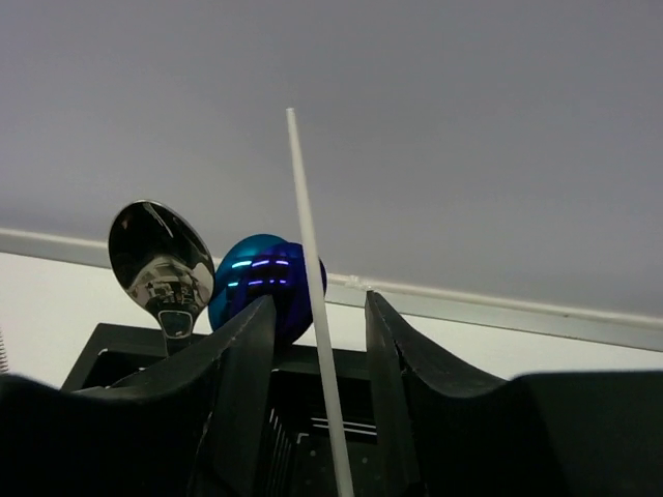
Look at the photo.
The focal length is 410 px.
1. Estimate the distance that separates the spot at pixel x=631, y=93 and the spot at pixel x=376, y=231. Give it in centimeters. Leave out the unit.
19.3
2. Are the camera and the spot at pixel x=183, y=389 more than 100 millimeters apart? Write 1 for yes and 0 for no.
0
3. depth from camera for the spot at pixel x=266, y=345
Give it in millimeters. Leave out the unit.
127
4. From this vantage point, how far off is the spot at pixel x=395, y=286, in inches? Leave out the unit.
15.5
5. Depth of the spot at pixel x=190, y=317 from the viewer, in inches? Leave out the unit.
7.1
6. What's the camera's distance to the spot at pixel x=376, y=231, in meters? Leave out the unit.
0.350
